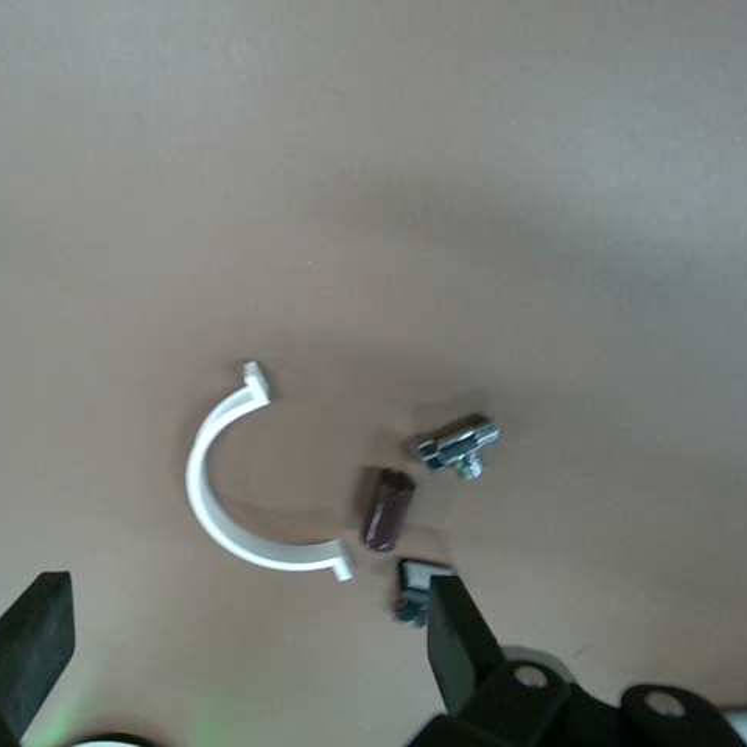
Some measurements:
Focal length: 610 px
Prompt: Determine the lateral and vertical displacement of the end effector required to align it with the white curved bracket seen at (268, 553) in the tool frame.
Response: 0.7 cm left, 11.0 cm down

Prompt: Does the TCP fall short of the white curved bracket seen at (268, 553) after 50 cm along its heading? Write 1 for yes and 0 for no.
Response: 0

